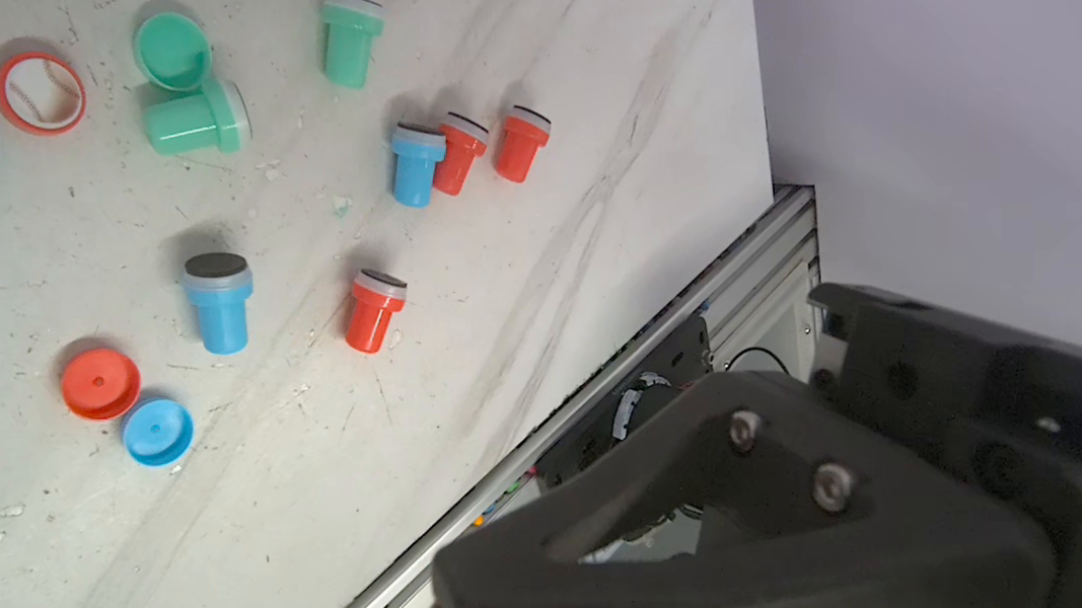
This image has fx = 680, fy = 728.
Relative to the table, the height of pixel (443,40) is 0mm.
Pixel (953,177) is 129mm above the table.
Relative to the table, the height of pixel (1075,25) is 203mm.
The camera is 304mm above the table.
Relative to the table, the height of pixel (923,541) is 282mm.
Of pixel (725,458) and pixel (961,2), pixel (961,2) is lower.
